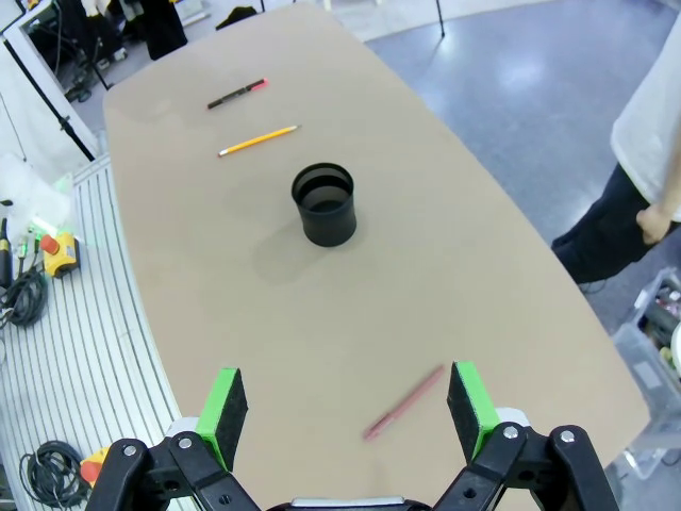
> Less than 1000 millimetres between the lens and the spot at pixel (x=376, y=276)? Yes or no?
Yes.
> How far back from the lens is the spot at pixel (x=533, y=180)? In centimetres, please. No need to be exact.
168
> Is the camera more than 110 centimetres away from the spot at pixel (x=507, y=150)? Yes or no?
Yes.
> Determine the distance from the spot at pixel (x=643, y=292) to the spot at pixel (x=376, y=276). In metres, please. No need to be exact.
1.42
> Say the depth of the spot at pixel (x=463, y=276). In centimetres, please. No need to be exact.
54
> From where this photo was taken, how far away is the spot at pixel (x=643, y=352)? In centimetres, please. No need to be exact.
116
